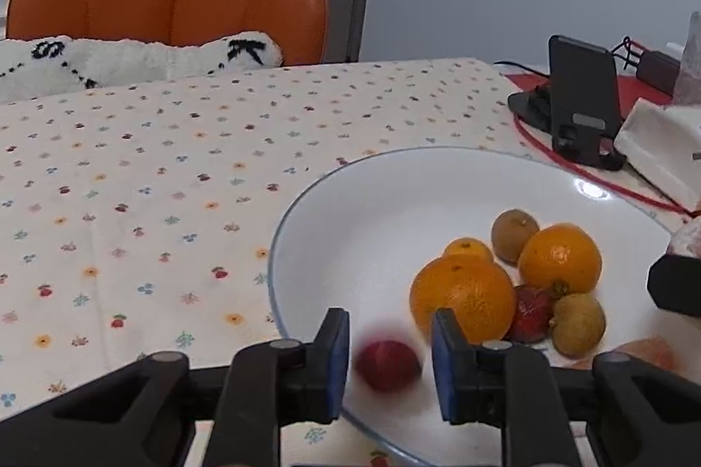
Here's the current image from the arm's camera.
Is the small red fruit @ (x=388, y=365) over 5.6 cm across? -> No
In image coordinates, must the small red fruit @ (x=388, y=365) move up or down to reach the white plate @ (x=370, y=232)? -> up
